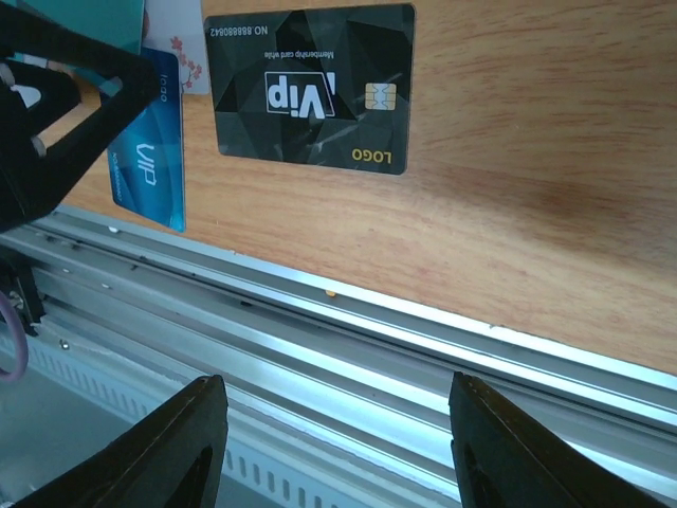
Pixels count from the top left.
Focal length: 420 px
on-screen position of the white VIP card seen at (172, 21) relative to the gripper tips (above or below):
Above.
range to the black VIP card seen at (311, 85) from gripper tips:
4 inches.
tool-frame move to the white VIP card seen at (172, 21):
Left 3 inches, up 3 inches and forward 5 inches.
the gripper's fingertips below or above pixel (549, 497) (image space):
Above.
